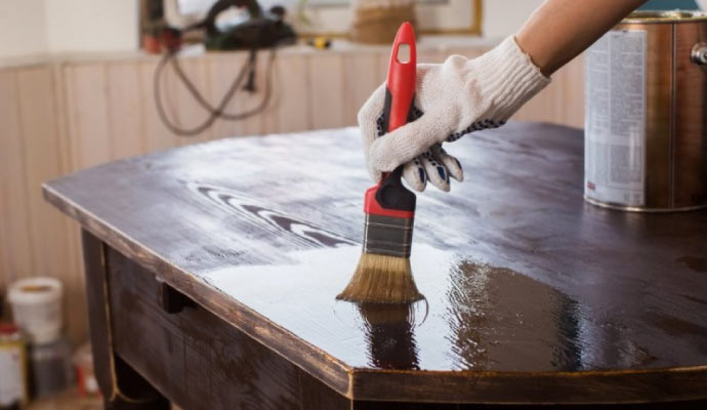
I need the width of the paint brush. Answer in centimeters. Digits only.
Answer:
4
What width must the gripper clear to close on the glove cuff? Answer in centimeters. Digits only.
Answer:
8
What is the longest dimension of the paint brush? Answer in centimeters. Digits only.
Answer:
25
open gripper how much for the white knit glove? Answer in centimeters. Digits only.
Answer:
11
